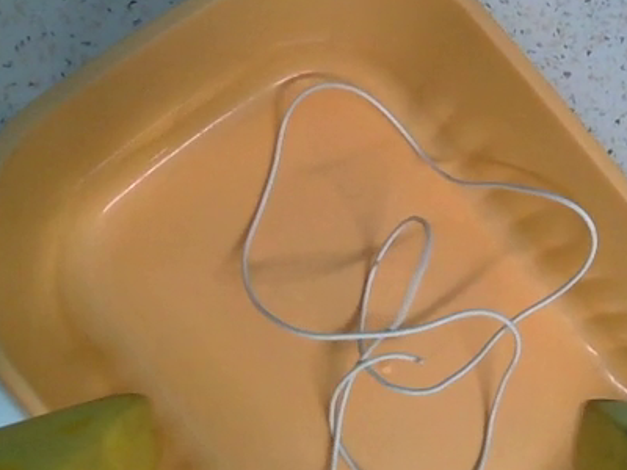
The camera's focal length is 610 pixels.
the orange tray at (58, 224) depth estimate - 0.19 m
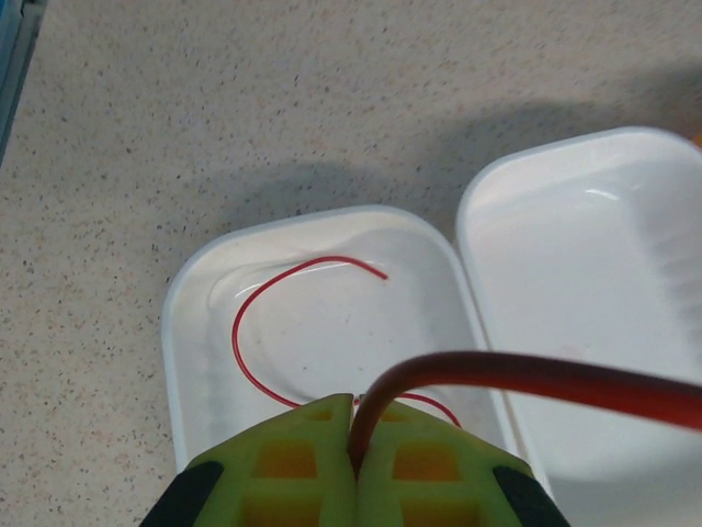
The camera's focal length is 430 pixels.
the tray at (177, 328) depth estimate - 0.22 m
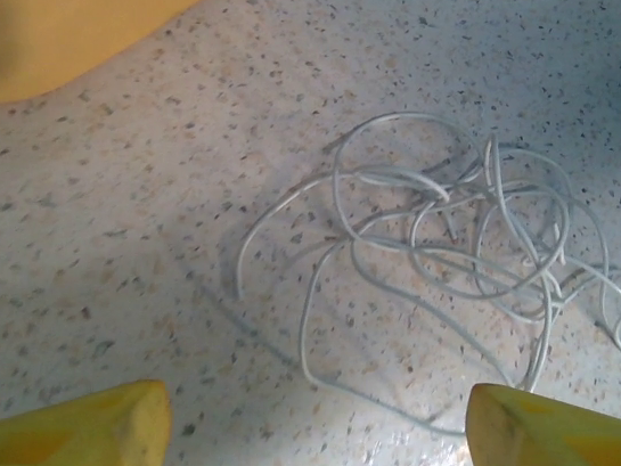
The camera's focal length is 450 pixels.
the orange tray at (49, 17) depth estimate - 0.11 m
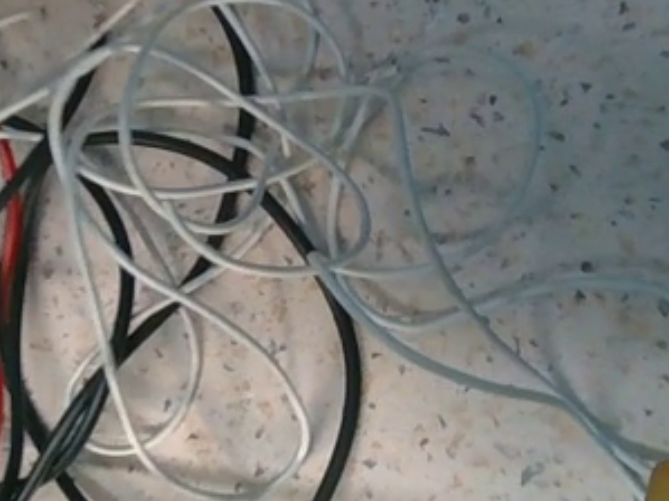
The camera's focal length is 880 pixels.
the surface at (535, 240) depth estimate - 0.16 m
